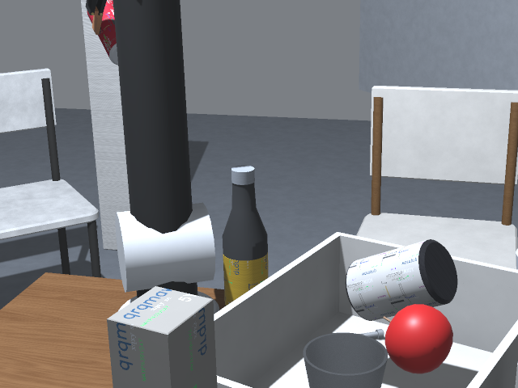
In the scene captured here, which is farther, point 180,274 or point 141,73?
point 180,274

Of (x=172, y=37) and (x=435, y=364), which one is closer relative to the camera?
(x=435, y=364)

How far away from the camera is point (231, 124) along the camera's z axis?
5449 millimetres

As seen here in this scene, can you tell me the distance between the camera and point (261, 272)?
108.1 centimetres

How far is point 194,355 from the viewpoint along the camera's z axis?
72.3cm

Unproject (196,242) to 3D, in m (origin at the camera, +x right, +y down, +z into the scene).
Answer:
(-0.080, 0.062, 1.044)

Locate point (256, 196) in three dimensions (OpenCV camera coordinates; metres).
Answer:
(-0.010, 0.010, 4.070)

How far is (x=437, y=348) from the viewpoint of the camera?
86.0 cm

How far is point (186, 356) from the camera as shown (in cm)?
71.1

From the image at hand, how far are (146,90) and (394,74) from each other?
17.066ft

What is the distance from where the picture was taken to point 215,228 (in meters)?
3.664

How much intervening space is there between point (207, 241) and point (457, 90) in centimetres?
143.9

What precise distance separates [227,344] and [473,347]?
0.340 metres

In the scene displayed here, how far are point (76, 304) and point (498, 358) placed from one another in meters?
0.647

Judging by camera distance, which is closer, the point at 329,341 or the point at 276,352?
the point at 329,341

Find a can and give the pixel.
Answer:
(401, 280)

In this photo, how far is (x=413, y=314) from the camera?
0.874m

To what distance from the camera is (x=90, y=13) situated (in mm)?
1362
